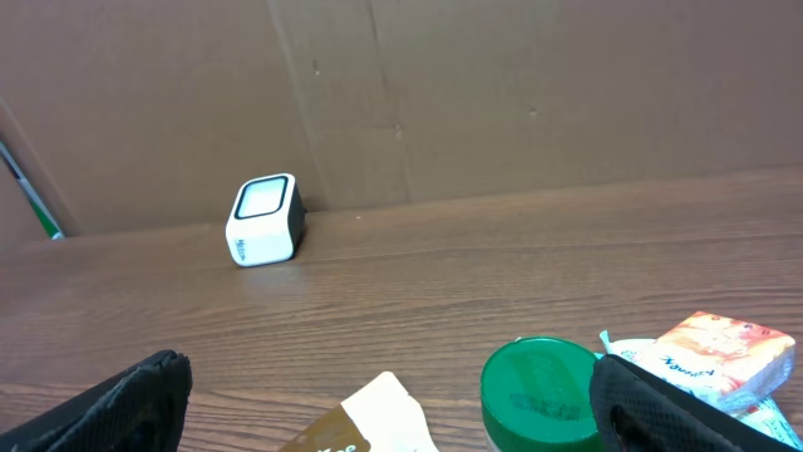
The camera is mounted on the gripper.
Is the green lid left or right of the gripper, and by how much? -> 7.0 cm to the right
In the approach direction, what's the distance between the fingertips and the green lid? -> 8.6 cm
